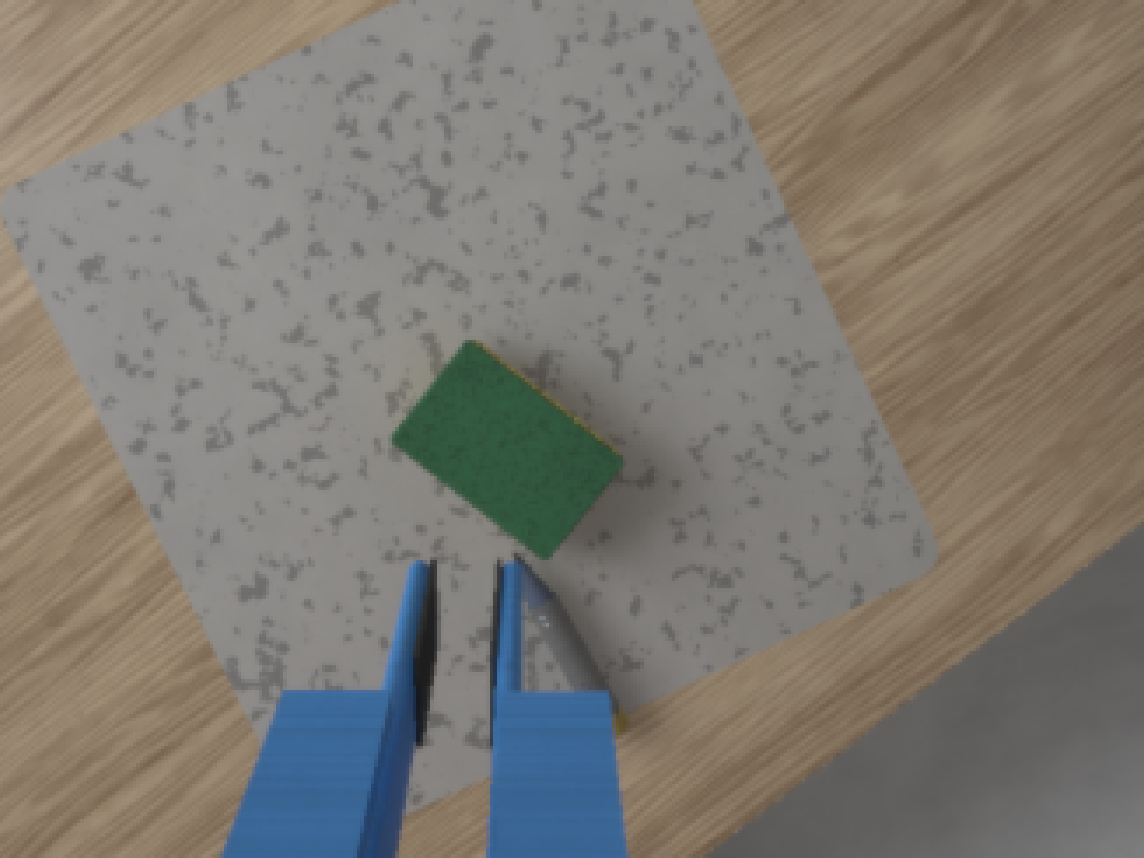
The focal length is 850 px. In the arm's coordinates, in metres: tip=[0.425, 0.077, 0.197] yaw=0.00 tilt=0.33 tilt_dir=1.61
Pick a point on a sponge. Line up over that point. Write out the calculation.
Sponge: at (509, 450)
Going straight down, the gripper lands at: (514, 424)
Offset right in the image: about -0.002 m
Offset up in the image: about -0.012 m
Image right, in the arm's axes = (cos(yaw), sin(yaw)) = (cos(0.00), sin(0.00)) = (1.000, 0.000)
Image up, in the arm's axes = (-sin(yaw), cos(yaw)) = (0.000, 1.000)
Move = offset right * image right + offset up * image up = -0.002 * (1.000, 0.000) + (-0.012) * (0.000, 1.000) = (-0.002, -0.012) m
New position = tip + move = (0.425, 0.077) + (-0.002, -0.012) = (0.423, 0.065) m
Length of the move = sqrt((-0.002)^2 + (-0.012)^2) = 0.012 m
Already lined up (within 0.02 m)? 0.012 < 0.02, so yes
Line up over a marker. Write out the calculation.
Marker: at (568, 642)
Going straight down, the gripper lands at: (514, 424)
Offset right in the image: about 0.027 m
Offset up in the image: about -0.108 m
Image right, in the arm's axes = (cos(yaw), sin(yaw)) = (cos(0.00), sin(0.00)) = (1.000, 0.000)
Image up, in the arm's axes = (-sin(yaw), cos(yaw)) = (0.000, 1.000)
Move = offset right * image right + offset up * image up = 0.027 * (1.000, 0.000) + (-0.108) * (0.000, 1.000) = (0.027, -0.108) m
New position = tip + move = (0.425, 0.077) + (0.027, -0.108) = (0.452, -0.031) m
Length of the move = sqrt(0.027^2 + (-0.108)^2) = 0.111 m
Already lined up (within 0.02 m)? 0.111 >= 0.02, so no
